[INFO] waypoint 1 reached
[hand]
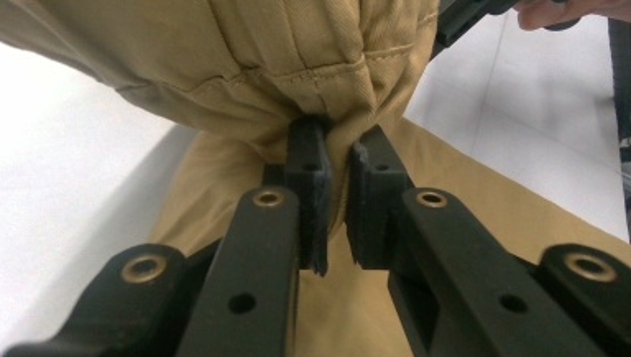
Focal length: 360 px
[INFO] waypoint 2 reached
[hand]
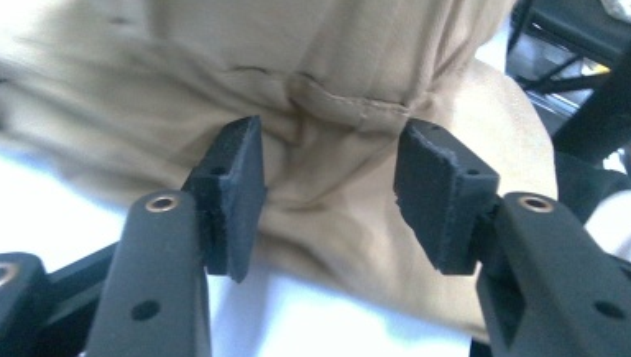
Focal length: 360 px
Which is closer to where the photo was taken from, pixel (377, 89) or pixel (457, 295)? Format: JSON {"value": "pixel (377, 89)"}
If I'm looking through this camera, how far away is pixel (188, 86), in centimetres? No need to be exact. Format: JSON {"value_cm": 10}
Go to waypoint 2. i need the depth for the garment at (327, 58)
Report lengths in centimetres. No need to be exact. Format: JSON {"value_cm": 10}
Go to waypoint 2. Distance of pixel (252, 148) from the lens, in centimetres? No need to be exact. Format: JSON {"value_cm": 10}
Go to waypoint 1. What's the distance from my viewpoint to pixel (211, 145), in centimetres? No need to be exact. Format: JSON {"value_cm": 19}
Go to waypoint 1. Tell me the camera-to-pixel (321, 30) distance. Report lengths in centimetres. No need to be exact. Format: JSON {"value_cm": 8}
